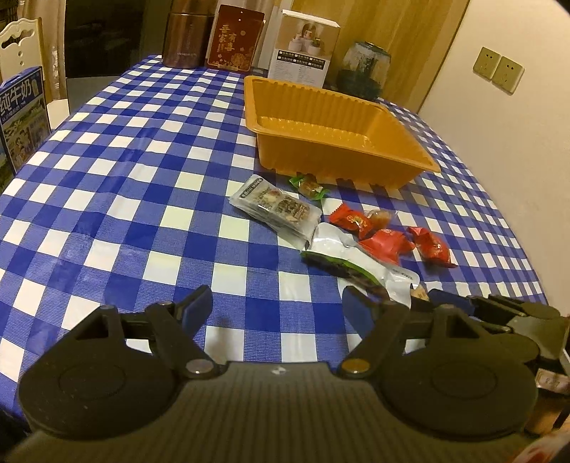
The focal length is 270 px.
Input: which one is more distant the surface at [59, 131] or the surface at [128, 332]
Output: surface at [59, 131]
Input: When you look at this picture and think about how far things are from the camera, which would you say is nearer, the surface at [397, 180] or the surface at [416, 55]?
Output: surface at [397, 180]
Input: How far is the surface at [416, 55] located from the surface at [140, 131]? [m]
Output: 0.792
Input: how much behind the surface at [151, 206] is the surface at [140, 131]
[m]
Output: 0.078
Input: Would you say the surface at [259, 396] lies more than 0.03m from where the camera is? (yes/no)
Output: yes
Input: Compute the norm of the vector from the surface at [59, 131] to the surface at [151, 206]. [m]
Output: 0.236
Input: Distance between the surface at [259, 396] and the surface at [128, 332] please
[m]
Output: 0.057
